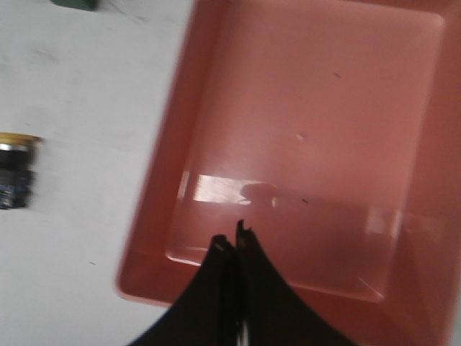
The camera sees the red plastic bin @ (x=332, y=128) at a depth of 35.6 cm.
